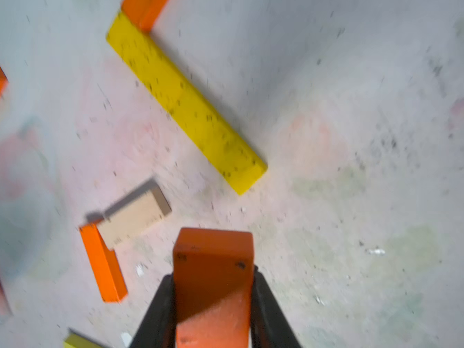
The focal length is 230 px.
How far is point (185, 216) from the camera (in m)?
0.229
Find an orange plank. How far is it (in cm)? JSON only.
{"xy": [104, 261], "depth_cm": 27.0}
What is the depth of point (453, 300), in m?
0.152
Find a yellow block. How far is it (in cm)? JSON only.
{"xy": [224, 148], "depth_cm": 18.5}
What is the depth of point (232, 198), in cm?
20.5
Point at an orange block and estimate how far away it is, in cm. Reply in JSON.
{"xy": [212, 255], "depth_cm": 7.8}
